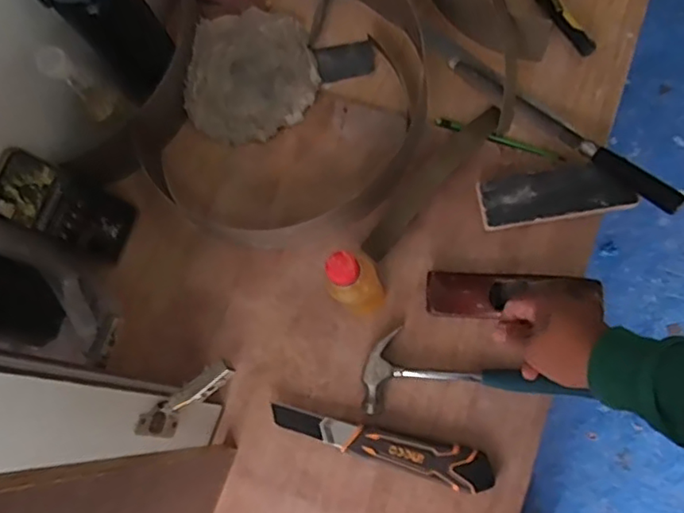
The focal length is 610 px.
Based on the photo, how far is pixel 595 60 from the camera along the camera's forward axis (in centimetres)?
76.5

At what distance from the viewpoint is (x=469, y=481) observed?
632 mm

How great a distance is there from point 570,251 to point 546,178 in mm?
90

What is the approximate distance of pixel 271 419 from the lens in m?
0.700

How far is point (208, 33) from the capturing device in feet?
2.678

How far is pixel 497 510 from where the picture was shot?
636 mm

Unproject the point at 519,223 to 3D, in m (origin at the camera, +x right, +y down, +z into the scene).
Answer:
(0.209, -0.038, 0.700)

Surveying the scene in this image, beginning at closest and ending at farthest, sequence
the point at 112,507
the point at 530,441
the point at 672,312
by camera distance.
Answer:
the point at 112,507 < the point at 530,441 < the point at 672,312

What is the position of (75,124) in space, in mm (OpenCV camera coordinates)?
(-308, -153, 728)

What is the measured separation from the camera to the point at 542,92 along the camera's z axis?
761 mm

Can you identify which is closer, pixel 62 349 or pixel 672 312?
pixel 62 349

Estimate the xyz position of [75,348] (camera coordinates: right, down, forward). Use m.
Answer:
(-0.285, 0.099, 0.664)

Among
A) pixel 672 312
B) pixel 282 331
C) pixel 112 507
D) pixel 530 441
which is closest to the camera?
pixel 112 507

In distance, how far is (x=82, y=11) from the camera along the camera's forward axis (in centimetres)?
63.1

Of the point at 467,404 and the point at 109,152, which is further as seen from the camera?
the point at 109,152

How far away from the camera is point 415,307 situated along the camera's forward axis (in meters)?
0.705

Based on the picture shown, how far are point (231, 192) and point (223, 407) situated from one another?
26.3cm

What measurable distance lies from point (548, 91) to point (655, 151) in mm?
705

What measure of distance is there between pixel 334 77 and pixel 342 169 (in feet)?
0.436

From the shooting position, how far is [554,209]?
695mm

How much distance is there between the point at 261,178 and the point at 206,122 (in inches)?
4.16

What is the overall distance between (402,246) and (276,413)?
9.57 inches
